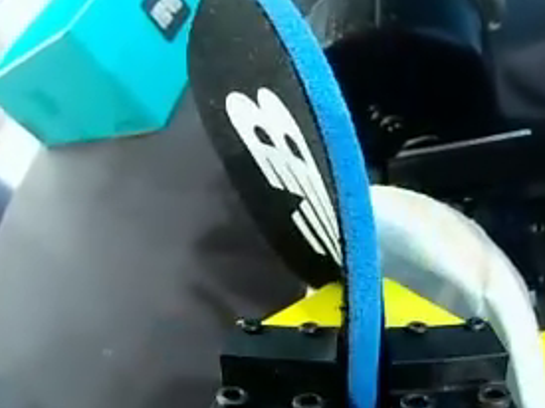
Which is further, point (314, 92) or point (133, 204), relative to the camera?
point (133, 204)

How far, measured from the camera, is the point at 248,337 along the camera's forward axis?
0.090m

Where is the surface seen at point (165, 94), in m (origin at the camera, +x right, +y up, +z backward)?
(-0.111, 0.105, -0.404)

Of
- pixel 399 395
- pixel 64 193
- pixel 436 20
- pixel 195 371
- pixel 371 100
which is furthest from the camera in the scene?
pixel 64 193

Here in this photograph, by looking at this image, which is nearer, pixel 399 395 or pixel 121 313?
pixel 399 395

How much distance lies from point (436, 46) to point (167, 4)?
0.362 m

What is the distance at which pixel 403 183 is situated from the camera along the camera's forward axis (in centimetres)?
16.0

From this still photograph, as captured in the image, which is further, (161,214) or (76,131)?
(76,131)

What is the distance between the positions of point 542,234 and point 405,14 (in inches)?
3.70

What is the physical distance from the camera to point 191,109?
0.398 meters

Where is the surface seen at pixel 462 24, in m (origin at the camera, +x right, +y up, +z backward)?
(0.058, 0.055, -0.111)

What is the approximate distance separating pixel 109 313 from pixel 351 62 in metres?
0.288

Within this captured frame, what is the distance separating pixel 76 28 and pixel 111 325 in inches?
9.53

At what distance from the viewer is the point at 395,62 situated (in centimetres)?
11.8

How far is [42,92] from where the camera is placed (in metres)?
0.414

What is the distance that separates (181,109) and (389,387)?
0.372 m

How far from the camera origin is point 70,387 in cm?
30.5

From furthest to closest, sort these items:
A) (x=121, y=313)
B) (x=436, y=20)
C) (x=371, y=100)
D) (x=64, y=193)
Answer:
1. (x=64, y=193)
2. (x=121, y=313)
3. (x=371, y=100)
4. (x=436, y=20)

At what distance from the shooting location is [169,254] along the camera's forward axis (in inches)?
12.39

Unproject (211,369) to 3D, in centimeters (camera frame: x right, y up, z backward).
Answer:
(-4.2, -10.4, -24.8)

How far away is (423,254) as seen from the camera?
102mm

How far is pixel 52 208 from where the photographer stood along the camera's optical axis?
46.0 cm
